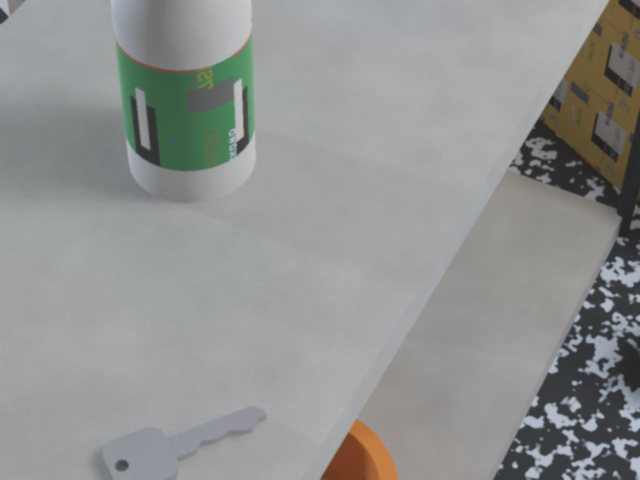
what is distance between the surface at (98,260) and the surface at (205,395)
(A) 3.6 centimetres (B) 2.1 centimetres (C) 6.4 centimetres (D) 1.2 centimetres
-> C
distance from camera to the surface at (205,395)?
(A) 22.8 centimetres (B) 11.6 centimetres (C) 5.9 centimetres (D) 44.7 centimetres
-> D
Work out which of the surface at (383,256) and the surface at (527,258) is closer to the camera.
(A) the surface at (527,258) (B) the surface at (383,256)
-> B
Of the two, the key seen at (166,453) and the surface at (497,198), which one is farther back?
(A) the key seen at (166,453) (B) the surface at (497,198)
-> B
